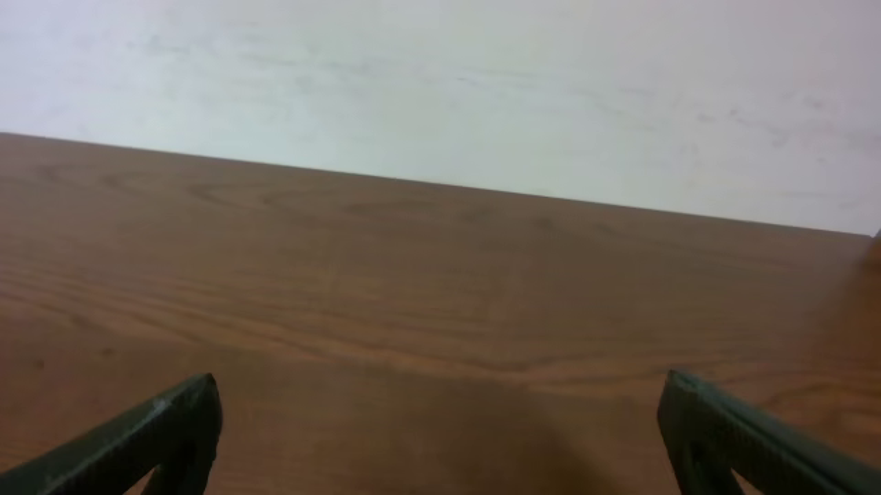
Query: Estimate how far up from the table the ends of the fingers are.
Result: 0.167 m
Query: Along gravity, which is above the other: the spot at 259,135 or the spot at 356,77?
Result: the spot at 356,77
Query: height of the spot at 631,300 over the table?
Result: 0.000 m
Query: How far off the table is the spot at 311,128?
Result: 0.056 m
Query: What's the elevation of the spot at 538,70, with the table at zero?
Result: 0.160 m
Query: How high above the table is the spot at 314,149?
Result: 0.028 m
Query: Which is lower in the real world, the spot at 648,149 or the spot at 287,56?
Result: the spot at 648,149
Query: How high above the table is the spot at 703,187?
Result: 0.041 m
